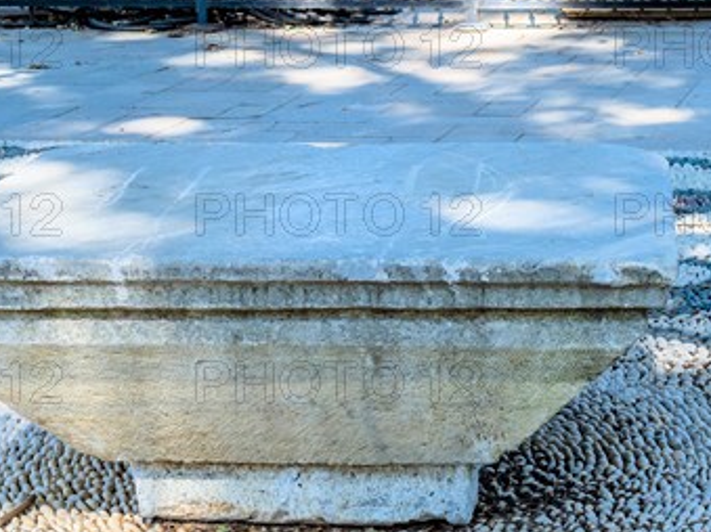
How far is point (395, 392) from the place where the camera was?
10.8 ft

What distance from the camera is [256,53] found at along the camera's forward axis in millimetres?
9590

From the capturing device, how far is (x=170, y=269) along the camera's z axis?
317 cm

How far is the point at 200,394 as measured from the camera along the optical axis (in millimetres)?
3330

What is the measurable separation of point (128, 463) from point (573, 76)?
5272 mm

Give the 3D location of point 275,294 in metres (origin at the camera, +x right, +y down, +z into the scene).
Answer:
(-0.14, 0.05, 3.19)

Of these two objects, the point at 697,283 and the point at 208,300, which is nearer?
the point at 208,300

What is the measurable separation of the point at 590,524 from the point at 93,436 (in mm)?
968

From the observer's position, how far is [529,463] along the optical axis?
3.77m

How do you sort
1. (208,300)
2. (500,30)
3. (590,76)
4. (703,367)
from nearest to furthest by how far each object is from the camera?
1. (208,300)
2. (703,367)
3. (590,76)
4. (500,30)

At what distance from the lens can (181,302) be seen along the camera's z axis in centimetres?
321

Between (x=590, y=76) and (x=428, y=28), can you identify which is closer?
(x=590, y=76)

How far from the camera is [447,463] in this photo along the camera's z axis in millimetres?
3413

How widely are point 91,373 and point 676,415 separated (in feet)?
4.57

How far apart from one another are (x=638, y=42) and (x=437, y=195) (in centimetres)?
603

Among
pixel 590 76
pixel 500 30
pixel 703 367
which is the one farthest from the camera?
pixel 500 30

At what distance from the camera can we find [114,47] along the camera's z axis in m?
10.0

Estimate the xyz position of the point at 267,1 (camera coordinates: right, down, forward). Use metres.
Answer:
(-0.49, -1.49, 10.14)

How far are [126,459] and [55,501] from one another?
322 mm

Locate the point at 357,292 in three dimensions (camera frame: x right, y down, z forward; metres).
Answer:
(0.00, 0.05, 3.16)

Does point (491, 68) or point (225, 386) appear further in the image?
point (491, 68)

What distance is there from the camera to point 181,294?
10.5 ft

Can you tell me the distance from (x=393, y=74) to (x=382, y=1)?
1.23 meters
